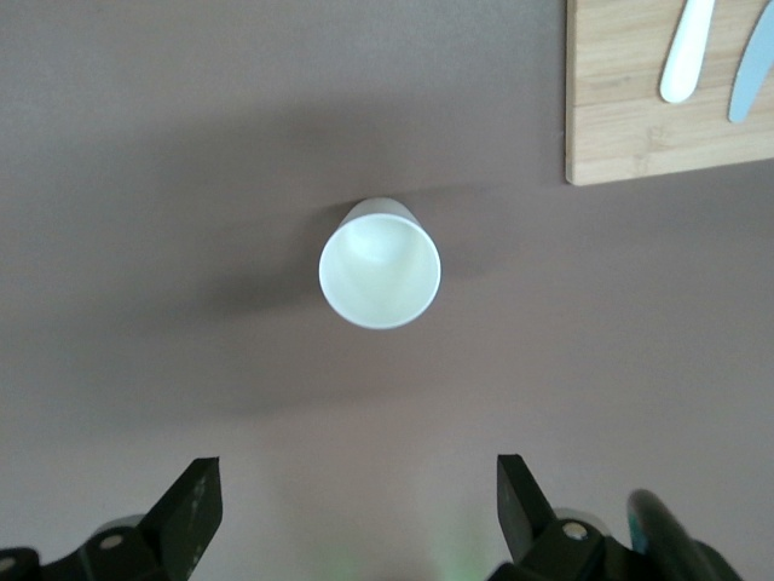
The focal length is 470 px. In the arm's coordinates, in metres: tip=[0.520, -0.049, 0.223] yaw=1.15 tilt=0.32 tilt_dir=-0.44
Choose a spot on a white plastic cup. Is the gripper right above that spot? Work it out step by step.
White plastic cup: pixel (380, 263)
Spot straight below the gripper: (373, 249)
Gap right in the picture ≈ 0.004 m
Gap up in the picture ≈ -0.010 m
Picture right, in the arm's axes = (cos(yaw), sin(yaw)) = (cos(1.15), sin(1.15)) = (0.408, 0.913)
Picture up, in the arm's axes = (-sin(yaw), cos(yaw)) = (-0.913, 0.408)
Move = gap right × picture right + gap up × picture up = 0.004 × (0.408, 0.913) + (-0.010) × (-0.913, 0.408) = (0.011, 0.000) m
Target = tip + move = (0.520, -0.049) + (0.011, 0.000) = (0.531, -0.049) m
Distance to move = √(0.011² + 0.000²) = 0.011 m
Lined up (within 0.02 m)? 0.011 < 0.02, so yes
